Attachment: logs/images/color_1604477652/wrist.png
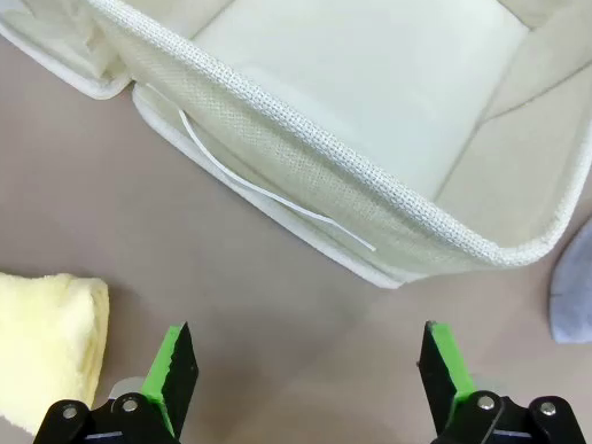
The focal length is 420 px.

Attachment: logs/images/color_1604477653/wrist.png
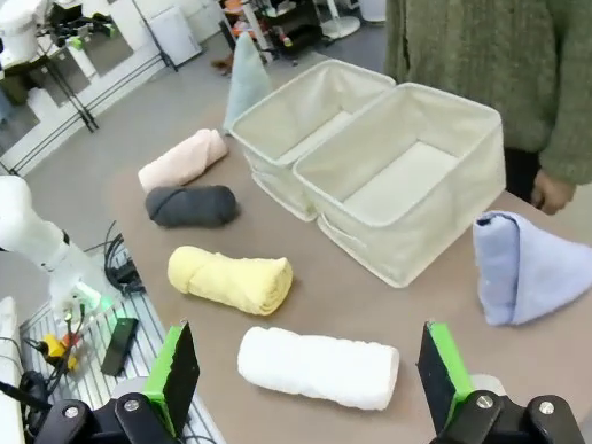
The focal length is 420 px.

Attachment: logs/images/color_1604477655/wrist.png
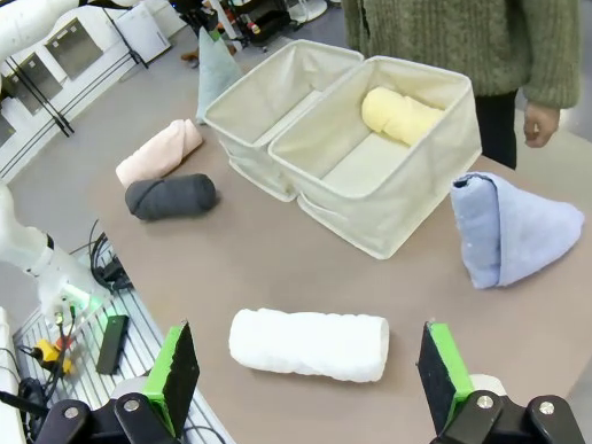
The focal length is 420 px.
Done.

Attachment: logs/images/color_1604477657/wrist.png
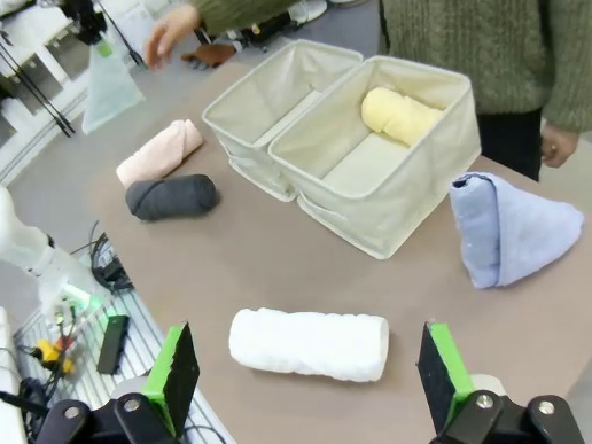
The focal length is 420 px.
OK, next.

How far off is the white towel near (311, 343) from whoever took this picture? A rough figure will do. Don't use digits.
forty-nine centimetres
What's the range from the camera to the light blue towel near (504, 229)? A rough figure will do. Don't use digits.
forty-four centimetres
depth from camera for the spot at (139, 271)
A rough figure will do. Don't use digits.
eighty centimetres
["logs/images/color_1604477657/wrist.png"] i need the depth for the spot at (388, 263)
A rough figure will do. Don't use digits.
sixty-one centimetres
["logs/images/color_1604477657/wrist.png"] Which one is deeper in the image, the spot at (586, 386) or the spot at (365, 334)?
the spot at (586, 386)
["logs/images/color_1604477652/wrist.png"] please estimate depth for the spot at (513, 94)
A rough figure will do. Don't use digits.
twenty-five centimetres
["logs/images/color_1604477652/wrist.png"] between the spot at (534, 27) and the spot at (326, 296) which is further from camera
the spot at (534, 27)
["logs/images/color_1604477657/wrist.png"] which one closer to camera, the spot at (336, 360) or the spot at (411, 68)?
the spot at (336, 360)
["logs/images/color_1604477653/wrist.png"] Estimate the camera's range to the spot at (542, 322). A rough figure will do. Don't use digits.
forty-nine centimetres
